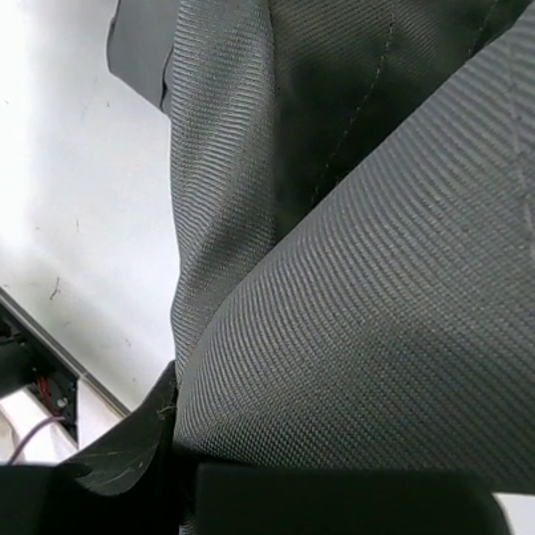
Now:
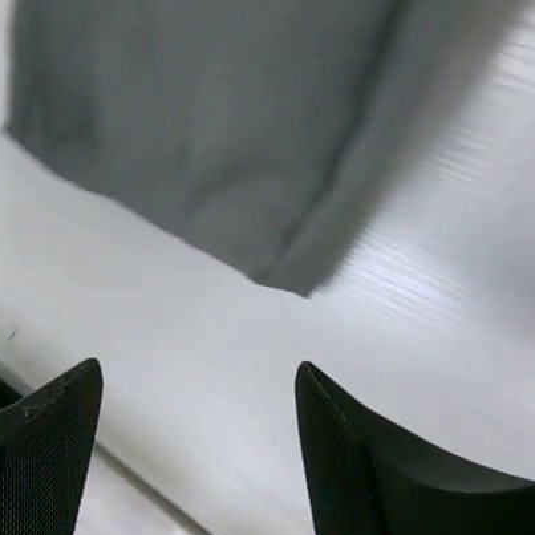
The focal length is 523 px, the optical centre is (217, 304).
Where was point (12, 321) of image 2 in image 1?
[53, 283]
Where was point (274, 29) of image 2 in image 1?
out of view
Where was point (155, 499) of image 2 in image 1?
hidden
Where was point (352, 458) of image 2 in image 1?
on the gripper
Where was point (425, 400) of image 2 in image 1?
hidden
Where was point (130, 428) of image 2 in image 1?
hidden
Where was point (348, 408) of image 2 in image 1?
on the gripper
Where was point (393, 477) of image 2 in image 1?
on the gripper
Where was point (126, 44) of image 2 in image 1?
out of view
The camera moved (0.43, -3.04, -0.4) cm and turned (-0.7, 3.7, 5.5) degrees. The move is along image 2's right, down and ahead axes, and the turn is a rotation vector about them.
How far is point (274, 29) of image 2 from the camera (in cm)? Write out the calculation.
In image 1: out of view, so can't triangulate
Depth by eye ≈ 21.3 cm
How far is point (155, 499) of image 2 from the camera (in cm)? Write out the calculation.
In image 1: hidden, so can't triangulate
Depth by eye ≈ 50.3 cm
